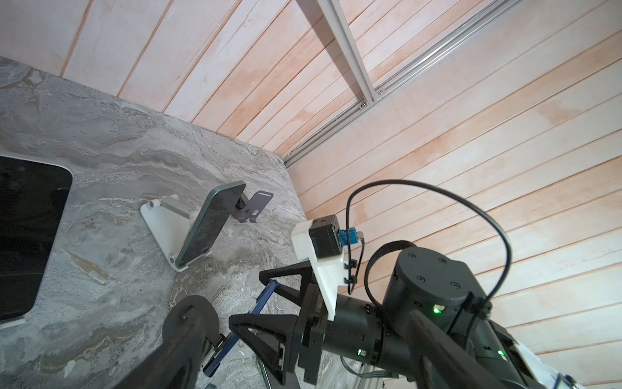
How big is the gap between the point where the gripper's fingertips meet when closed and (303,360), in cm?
14.8

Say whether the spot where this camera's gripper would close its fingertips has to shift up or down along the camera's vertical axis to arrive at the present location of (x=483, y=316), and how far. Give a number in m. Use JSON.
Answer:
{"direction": "down", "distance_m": 0.038}

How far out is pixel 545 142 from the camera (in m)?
0.563

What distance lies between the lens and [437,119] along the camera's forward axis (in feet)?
2.192

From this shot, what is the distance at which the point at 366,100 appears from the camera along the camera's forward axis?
72.1 centimetres

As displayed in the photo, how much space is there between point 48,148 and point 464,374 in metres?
0.449

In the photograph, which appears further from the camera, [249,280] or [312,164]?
[312,164]

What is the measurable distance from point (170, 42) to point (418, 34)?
23.78 inches

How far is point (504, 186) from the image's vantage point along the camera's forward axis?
1.967 ft

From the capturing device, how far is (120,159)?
0.348 meters

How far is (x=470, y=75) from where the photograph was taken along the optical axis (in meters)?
0.630

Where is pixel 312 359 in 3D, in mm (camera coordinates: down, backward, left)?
(142, -208, -7)

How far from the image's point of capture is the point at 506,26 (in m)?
0.592

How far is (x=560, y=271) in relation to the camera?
1.793 feet

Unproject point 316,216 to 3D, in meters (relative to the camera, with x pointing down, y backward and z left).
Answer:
(0.058, -0.853, -0.045)

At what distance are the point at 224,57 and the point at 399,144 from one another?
0.559 metres

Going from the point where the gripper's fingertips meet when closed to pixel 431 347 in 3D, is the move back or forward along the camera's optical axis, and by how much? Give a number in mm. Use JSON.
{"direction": "back", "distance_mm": 19}

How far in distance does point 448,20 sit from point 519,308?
747 millimetres

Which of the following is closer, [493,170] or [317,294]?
[317,294]

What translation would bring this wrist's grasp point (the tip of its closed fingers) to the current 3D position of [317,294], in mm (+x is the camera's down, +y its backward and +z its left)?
(46, -146, -15)

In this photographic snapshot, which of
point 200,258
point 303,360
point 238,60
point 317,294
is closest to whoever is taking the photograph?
point 303,360

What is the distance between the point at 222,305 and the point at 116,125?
0.337 metres

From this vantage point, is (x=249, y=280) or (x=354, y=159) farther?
(x=354, y=159)

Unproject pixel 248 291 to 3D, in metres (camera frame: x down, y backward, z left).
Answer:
(0.172, -0.440, 0.112)

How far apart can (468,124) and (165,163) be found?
78.8cm

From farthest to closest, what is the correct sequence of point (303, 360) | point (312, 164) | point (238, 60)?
point (312, 164) > point (238, 60) > point (303, 360)

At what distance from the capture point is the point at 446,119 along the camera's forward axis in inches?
25.89
